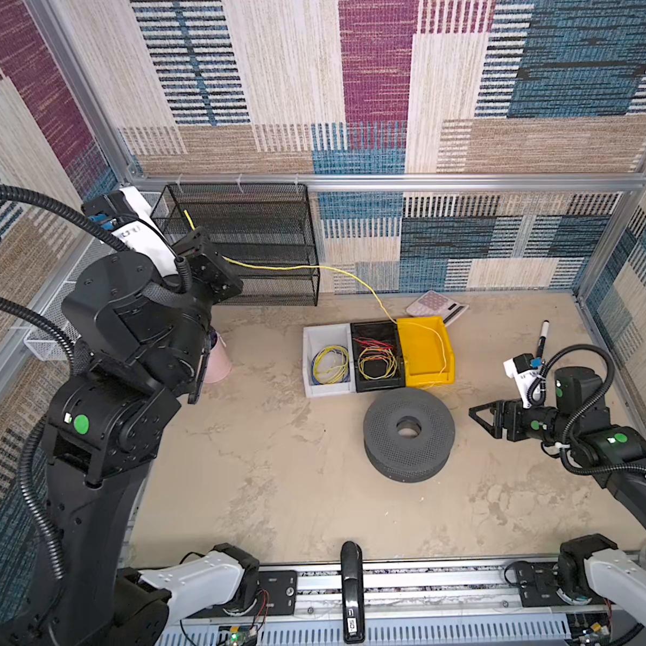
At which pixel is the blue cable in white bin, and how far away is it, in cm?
(344, 351), 103.1 cm
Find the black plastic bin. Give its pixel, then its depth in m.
(376, 346), 1.011 m
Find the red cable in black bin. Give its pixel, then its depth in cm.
(372, 343), 101.6 cm
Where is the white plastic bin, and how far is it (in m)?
(314, 337), 1.071 m
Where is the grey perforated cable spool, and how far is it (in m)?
(409, 433), 0.934 m
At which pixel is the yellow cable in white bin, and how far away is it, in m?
(335, 375), 1.014 m
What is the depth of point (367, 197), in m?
1.034
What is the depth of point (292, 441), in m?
0.939
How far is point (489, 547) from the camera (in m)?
0.797
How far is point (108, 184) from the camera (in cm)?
90.6
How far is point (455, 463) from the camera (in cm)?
90.5
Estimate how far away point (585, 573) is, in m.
0.643
